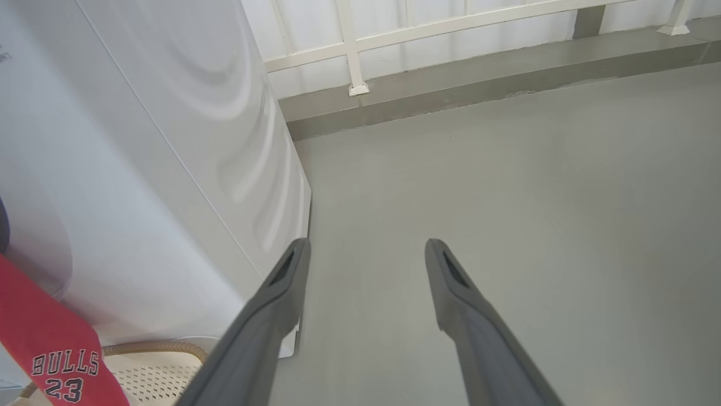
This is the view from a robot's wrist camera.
Could you check if the surface at x=196, y=174 is closer to the camera than 40 cm? yes
How far is the surface at x=437, y=4 from me, looking through this camera? (in cm) Digits only. 103.8
What is the range offset of the surface at x=441, y=2 behind the surface at x=44, y=63? (in cm) Digits only. 87.1
What is the depth separation between the surface at x=218, y=59 and the surface at x=523, y=31, the farther of the two? (in cm) Digits only. 76.9
